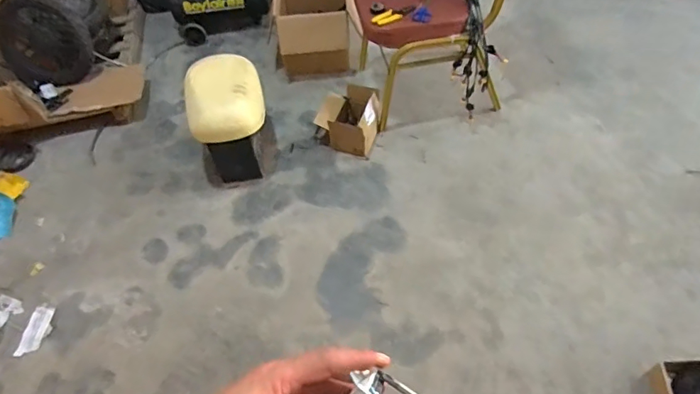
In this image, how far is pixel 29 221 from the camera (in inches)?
69.51

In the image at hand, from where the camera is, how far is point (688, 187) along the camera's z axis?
1.66 m

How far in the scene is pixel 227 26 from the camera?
228.9cm

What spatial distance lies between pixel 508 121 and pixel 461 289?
0.77 metres

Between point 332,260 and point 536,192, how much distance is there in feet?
2.57

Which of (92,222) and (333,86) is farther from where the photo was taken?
(333,86)

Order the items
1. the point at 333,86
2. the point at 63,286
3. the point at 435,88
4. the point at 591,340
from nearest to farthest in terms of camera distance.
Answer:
the point at 591,340, the point at 63,286, the point at 435,88, the point at 333,86

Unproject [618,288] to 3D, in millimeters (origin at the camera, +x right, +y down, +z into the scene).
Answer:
(822, 281, 1460)

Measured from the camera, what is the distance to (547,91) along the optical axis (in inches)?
79.85

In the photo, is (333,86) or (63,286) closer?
(63,286)

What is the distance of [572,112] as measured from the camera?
1987mm

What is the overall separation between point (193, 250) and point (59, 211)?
0.57 meters

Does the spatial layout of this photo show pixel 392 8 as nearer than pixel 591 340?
No

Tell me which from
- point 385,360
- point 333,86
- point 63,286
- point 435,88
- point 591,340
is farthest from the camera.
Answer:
point 333,86

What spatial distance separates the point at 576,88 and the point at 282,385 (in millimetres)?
2270

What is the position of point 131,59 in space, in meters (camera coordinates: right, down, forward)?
(-1.057, -0.667, 2.296)

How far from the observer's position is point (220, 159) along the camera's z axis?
169.5 cm

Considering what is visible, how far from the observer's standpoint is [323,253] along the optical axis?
1.60 m

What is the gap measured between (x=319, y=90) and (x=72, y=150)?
3.478 feet

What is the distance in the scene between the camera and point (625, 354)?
137.7cm

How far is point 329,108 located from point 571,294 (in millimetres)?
1071

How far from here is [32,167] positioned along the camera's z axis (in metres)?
1.90

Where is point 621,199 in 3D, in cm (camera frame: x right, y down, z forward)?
(96.0, 1.0, 168.5)
